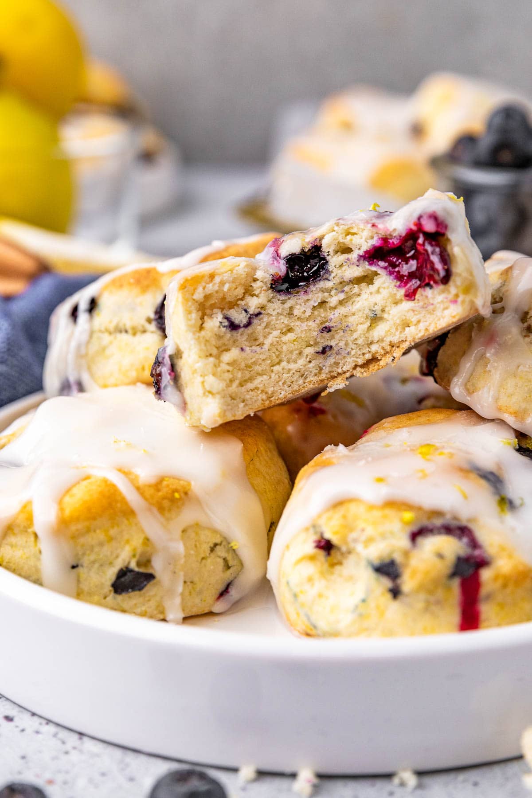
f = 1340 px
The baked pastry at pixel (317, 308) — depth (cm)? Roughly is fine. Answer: about 26cm
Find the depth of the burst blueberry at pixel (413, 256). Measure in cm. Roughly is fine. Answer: about 25cm
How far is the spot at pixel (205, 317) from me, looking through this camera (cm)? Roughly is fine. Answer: about 25cm
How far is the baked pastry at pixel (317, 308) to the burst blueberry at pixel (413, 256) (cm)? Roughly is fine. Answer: about 2cm
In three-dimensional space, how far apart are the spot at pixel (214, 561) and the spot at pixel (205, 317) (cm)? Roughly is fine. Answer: about 5cm
